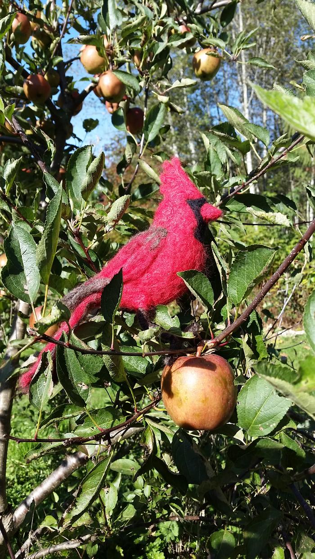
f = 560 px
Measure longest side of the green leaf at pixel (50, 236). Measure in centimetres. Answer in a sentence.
I make the green leaf at pixel (50, 236) about 8.7 cm.
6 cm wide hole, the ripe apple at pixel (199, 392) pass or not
no
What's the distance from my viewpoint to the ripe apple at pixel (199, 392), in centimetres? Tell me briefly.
Roughly 55.1 cm from the viewpoint.
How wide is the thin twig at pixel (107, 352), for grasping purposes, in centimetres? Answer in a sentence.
I'd put it at 0.3 cm.
